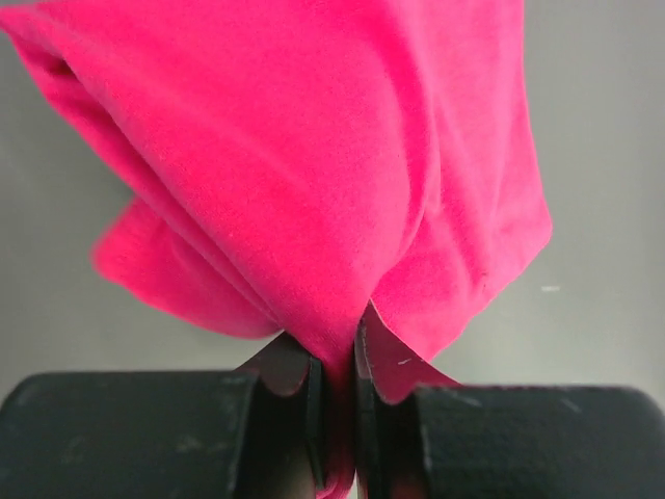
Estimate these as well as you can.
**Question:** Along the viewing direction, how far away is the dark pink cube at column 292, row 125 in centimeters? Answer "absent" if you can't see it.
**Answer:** absent

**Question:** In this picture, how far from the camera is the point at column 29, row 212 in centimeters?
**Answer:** 16.6 cm.

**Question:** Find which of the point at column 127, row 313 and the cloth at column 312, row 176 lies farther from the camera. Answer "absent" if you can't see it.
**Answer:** The point at column 127, row 313.

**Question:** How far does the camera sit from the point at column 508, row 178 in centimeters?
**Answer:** 20.0 cm.

